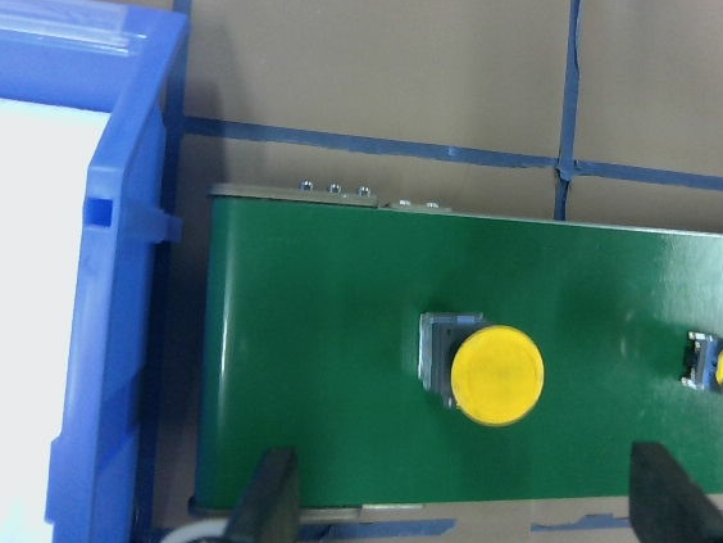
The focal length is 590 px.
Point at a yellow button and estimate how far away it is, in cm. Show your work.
Location: (496, 374)
Endpoints: (498, 326), (498, 425)
Apparent size = 425 - 326 = 99 px
True size ≈ 4.1 cm
Depth = focal length * true size / apparent size = 590 * 4.1 / 99 = 24.4 cm
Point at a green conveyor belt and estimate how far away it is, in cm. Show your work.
Location: (321, 288)
Endpoints: (507, 220), (507, 498)
Apparent size = 498 - 220 = 278 px
True size ≈ 14.4 cm
Depth = focal length * true size / apparent size = 590 * 14.4 / 278 = 30.6 cm
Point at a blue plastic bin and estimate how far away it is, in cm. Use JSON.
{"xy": [78, 53], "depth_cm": 27.6}
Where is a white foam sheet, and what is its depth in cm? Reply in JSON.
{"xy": [49, 143], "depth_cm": 30.6}
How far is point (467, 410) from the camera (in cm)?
24.8
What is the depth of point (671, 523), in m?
0.124
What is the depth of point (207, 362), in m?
0.283
